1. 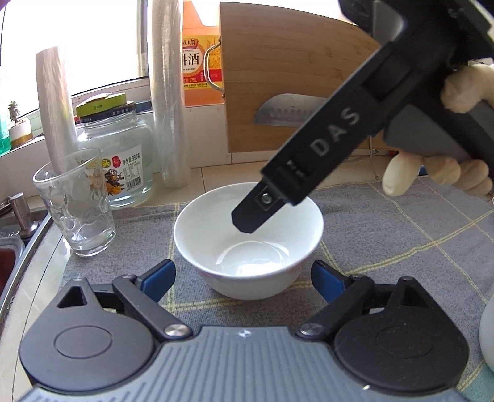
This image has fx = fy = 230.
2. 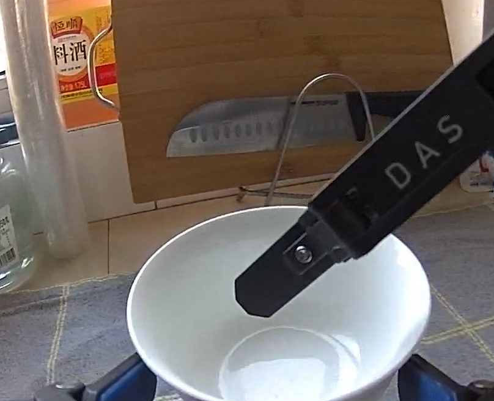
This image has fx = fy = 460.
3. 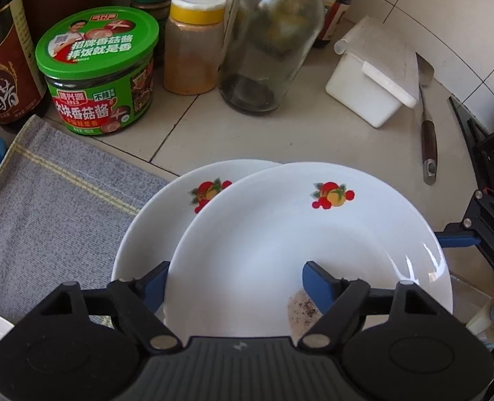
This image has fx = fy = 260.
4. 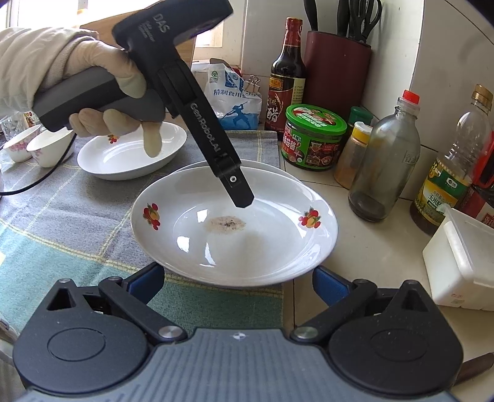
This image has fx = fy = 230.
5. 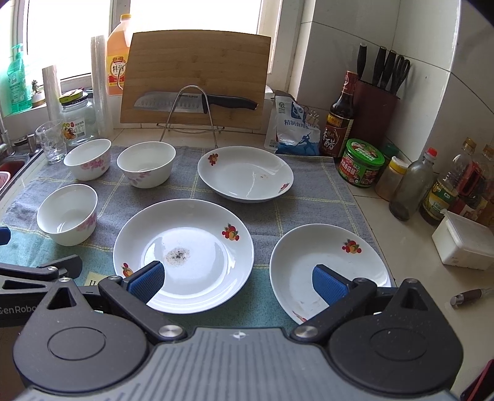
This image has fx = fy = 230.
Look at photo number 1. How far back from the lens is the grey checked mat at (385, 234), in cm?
22.9
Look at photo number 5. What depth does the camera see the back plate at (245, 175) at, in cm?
46.0
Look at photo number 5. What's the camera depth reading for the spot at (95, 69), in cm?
41.6
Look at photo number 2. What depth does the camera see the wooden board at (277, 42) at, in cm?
41.5
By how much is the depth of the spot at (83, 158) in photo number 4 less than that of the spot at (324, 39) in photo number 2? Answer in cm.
13.3
